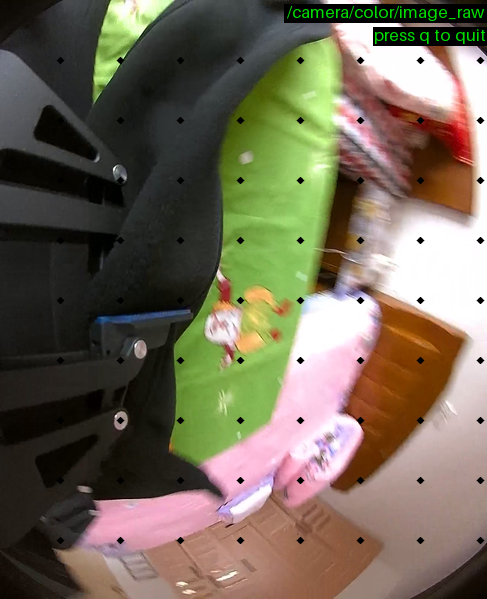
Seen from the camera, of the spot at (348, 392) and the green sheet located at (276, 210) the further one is the spot at (348, 392).
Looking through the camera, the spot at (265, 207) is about 9.5 inches away.
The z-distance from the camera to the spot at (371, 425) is 45.0 inches.
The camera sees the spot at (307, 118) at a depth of 8.7 inches.
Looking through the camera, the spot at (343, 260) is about 36.9 inches away.
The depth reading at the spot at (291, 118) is 8.2 inches.
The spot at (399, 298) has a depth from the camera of 43.8 inches.
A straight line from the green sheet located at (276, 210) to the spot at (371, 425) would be 59.4 inches long.
